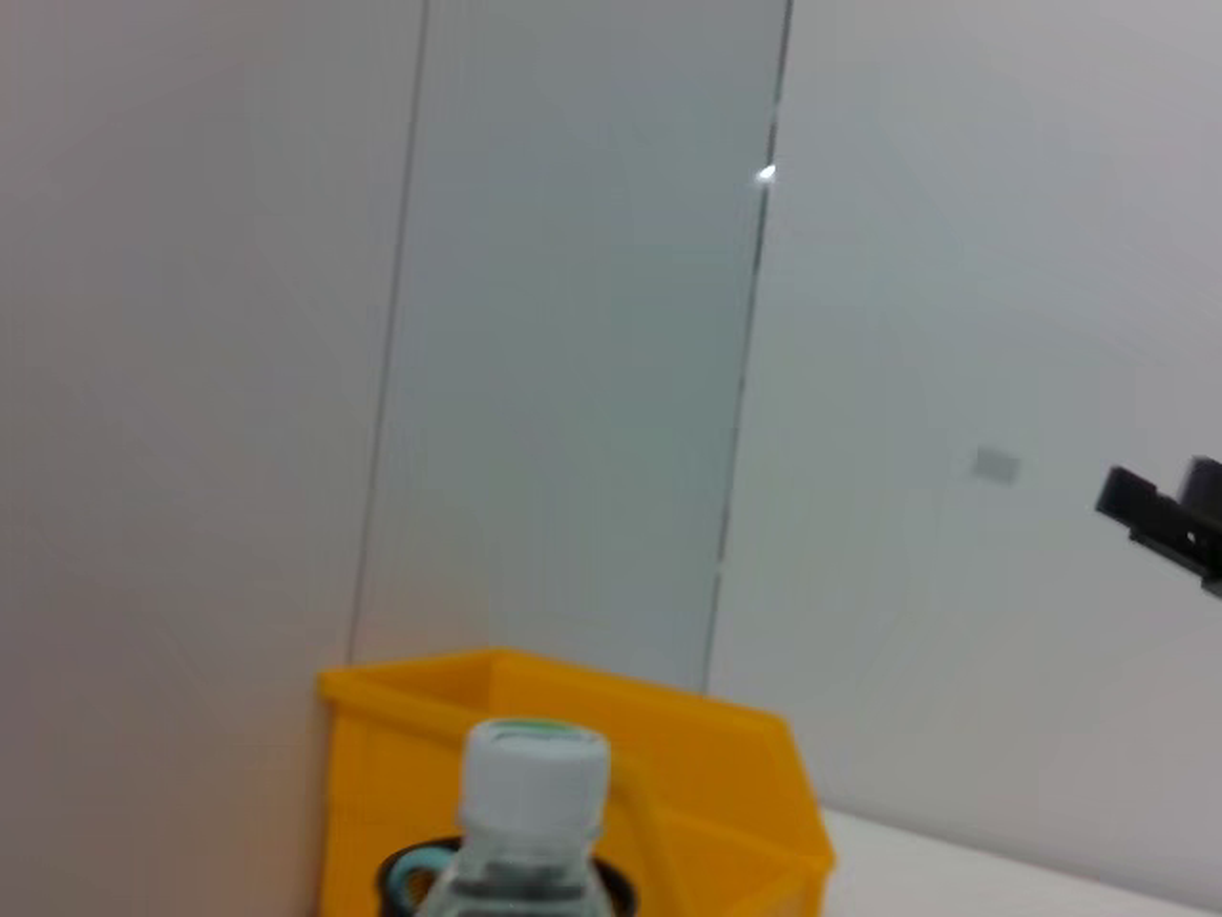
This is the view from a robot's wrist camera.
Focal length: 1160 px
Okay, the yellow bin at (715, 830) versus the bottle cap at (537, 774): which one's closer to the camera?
bottle cap
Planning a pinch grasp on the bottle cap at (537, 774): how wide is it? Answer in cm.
3.0
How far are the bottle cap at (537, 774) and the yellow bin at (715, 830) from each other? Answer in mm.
370
